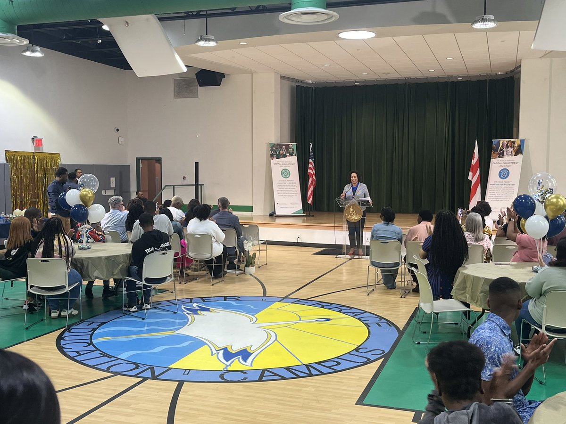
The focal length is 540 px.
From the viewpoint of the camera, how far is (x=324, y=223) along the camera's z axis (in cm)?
1324

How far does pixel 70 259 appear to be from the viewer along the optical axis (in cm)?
603

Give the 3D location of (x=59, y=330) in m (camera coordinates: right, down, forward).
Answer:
(-2.42, 1.28, 5.90)

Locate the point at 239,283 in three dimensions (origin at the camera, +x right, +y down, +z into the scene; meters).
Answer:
(-0.65, 1.08, 8.27)

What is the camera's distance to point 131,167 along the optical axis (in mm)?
16875

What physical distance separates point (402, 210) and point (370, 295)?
9.53m

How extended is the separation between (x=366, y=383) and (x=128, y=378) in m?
1.95

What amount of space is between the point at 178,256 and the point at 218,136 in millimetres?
8042

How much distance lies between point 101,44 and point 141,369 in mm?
11854

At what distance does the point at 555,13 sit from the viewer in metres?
7.36

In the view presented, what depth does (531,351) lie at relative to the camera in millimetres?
2371

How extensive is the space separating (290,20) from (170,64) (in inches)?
142

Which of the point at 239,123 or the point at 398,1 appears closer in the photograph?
the point at 398,1

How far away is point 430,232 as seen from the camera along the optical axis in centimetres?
757

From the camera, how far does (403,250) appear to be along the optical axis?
955cm

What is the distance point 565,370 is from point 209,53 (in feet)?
31.9

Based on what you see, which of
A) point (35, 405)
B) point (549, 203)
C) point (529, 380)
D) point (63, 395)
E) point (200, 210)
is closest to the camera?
point (35, 405)

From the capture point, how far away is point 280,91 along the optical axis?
1559 cm

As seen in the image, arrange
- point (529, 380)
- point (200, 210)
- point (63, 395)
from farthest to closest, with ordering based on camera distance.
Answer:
point (200, 210), point (63, 395), point (529, 380)

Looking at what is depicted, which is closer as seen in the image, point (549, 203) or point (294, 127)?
point (549, 203)

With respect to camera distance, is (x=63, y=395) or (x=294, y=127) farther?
(x=294, y=127)

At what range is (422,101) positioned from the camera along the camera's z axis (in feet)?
53.0

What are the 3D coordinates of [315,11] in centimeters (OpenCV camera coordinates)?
(36, -217, 590)
